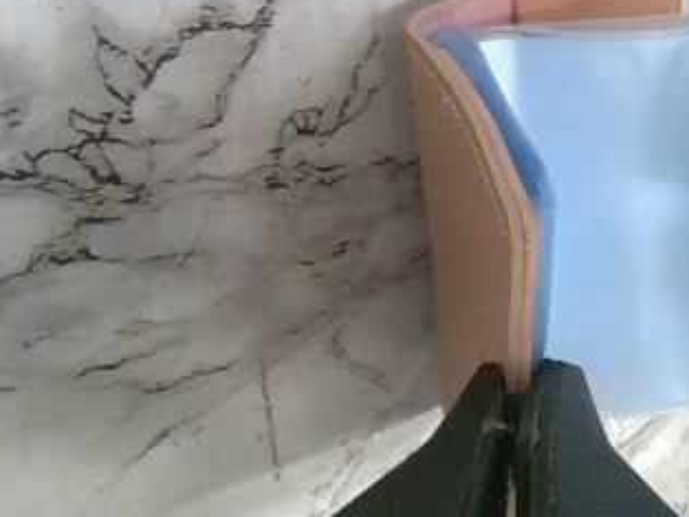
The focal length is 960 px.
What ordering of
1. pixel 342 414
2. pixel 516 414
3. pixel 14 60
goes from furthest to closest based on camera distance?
pixel 342 414, pixel 14 60, pixel 516 414

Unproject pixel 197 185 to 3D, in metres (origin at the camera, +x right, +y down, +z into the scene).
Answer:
(-0.024, -0.013, 0.177)

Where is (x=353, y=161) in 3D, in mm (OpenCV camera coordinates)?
(3, -19, 194)

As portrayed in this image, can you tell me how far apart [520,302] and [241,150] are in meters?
0.068

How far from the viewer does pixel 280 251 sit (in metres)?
0.192

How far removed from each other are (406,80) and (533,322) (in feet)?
0.249

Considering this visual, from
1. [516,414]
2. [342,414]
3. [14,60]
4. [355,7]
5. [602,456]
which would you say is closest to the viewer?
[602,456]

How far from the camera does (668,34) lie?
0.540ft

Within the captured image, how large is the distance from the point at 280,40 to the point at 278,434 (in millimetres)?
83

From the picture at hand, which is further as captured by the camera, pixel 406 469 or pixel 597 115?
pixel 597 115

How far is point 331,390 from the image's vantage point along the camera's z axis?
21.4 cm

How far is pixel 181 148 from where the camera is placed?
0.566 ft

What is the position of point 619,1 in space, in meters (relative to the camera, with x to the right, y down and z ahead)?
(0.062, -0.059, 0.210)

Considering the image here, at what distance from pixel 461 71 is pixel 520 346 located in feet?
0.167

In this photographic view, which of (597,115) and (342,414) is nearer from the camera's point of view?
(597,115)

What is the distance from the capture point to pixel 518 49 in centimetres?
16.7

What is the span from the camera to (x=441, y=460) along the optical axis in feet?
0.332

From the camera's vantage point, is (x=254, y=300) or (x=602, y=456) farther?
(x=254, y=300)

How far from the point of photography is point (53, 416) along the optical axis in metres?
0.179

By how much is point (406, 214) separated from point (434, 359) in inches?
1.64

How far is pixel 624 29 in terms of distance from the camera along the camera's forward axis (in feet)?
0.557

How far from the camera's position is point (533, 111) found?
167 mm
